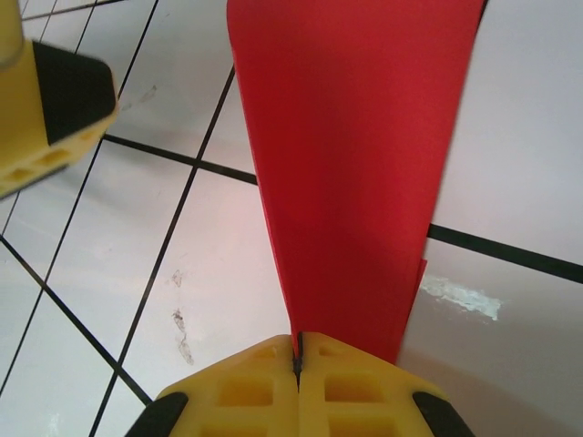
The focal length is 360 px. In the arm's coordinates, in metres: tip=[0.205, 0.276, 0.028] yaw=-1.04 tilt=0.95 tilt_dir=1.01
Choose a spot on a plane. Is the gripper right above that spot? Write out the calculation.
Plane: at (351, 164)
Going straight down, the gripper lands at: (332, 354)
Gap right in the picture ≈ 0.013 m
Gap up in the picture ≈ 0.057 m
Picture right, in the arm's axes = (cos(yaw), sin(yaw)) = (cos(-1.04), sin(-1.04)) = (0.506, -0.862)
Picture up, in the arm's axes = (-sin(yaw), cos(yaw)) = (0.862, 0.506)
Move = gap right × picture right + gap up × picture up = 0.013 × (0.506, -0.862) + 0.057 × (0.862, 0.506) = (0.056, 0.018) m
Target = tip + move = (0.205, 0.276) + (0.056, 0.018) = (0.261, 0.294) m
Length of the move = √(0.056² + 0.018²) = 0.059 m
Lined up (within 0.02 m)? 0.059 ≥ 0.02, so no
